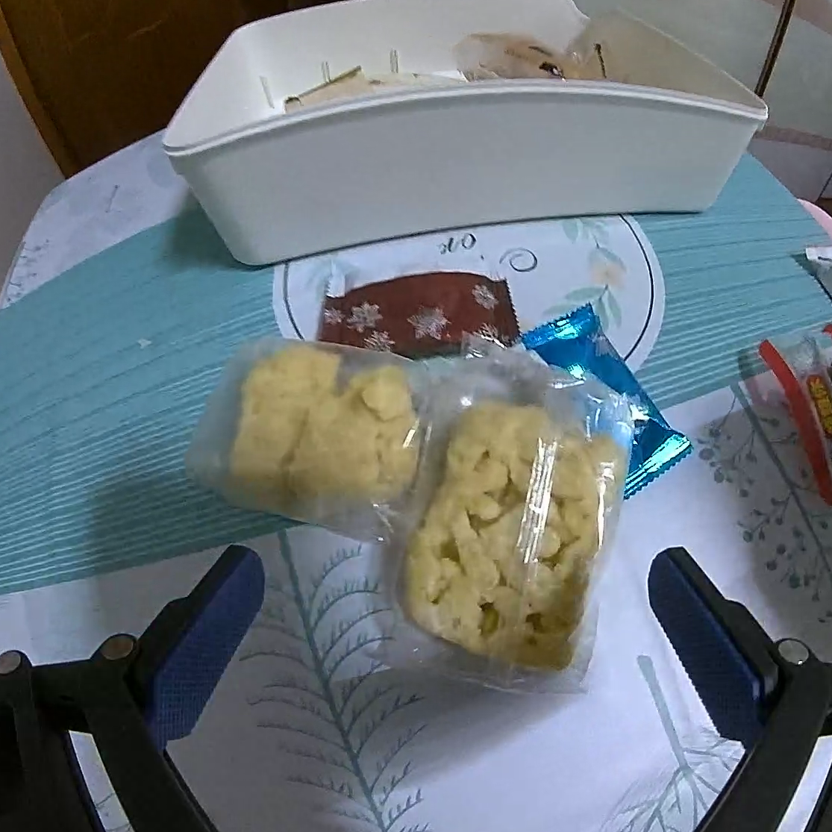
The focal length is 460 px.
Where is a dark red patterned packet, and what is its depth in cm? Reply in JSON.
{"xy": [422, 313], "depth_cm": 18.3}
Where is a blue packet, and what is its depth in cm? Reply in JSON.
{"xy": [575, 344], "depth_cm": 17.2}
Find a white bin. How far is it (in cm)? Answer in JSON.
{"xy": [418, 159], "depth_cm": 17.9}
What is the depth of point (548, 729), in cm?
13.1
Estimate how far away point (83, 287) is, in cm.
22.8
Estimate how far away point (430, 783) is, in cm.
12.2
